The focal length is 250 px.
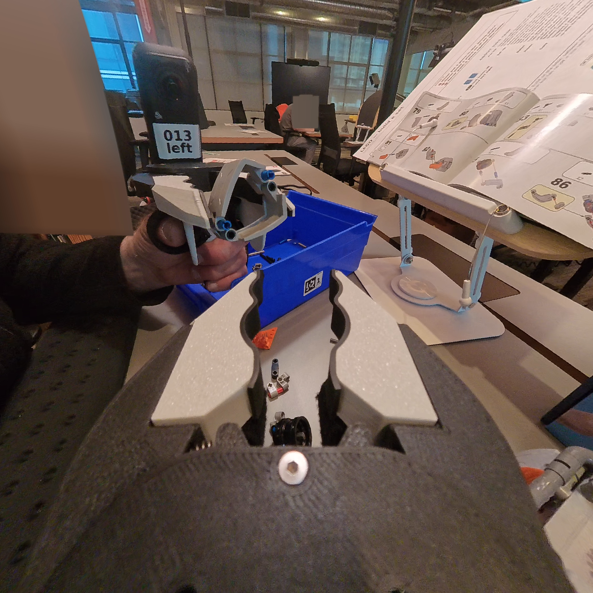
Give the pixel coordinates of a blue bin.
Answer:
(321,237)

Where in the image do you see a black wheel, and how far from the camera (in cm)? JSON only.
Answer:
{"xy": [290, 430], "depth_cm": 20.9}

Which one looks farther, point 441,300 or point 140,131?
point 140,131

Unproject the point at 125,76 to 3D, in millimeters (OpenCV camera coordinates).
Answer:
(-3183, -4099, 4640)

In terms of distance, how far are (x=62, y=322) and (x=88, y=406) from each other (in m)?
0.146

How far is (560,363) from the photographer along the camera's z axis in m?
0.317

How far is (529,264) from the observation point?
188.9 cm

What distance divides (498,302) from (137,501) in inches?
20.35

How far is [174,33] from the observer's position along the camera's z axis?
474.1 centimetres

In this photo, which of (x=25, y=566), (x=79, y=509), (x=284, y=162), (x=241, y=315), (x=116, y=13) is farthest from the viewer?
(x=116, y=13)

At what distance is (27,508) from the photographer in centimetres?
17.4

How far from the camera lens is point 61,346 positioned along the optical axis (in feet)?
0.929

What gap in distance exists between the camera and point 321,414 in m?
0.253

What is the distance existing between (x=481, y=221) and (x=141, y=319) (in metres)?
0.433

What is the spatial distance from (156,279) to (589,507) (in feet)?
1.193

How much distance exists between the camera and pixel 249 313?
0.098 m

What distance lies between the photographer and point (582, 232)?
7.46 inches

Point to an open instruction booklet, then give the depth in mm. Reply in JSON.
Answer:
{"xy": [513, 128], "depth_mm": 269}

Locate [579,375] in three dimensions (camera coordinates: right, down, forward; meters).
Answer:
(0.344, 0.095, 0.302)

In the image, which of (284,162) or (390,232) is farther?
(284,162)
